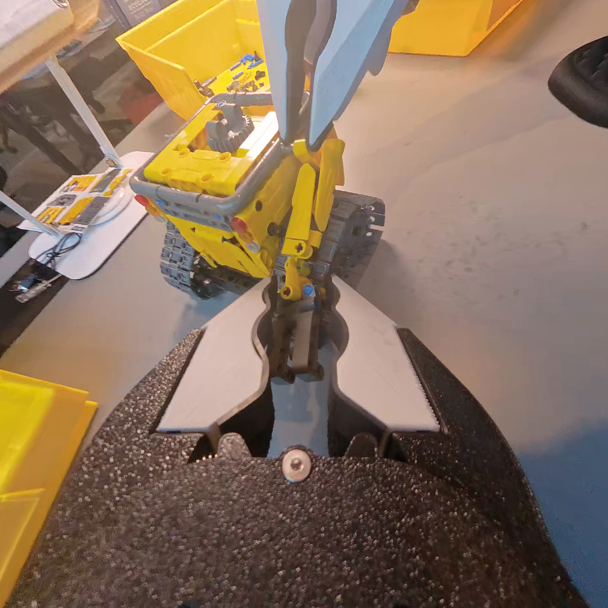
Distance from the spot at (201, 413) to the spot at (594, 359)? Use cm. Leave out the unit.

21.4

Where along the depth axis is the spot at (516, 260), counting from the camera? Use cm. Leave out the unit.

18.8

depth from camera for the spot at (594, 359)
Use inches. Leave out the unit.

5.9

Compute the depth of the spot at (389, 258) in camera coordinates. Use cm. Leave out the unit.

21.6

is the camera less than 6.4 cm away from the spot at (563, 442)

No

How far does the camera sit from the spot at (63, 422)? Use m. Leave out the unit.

0.183

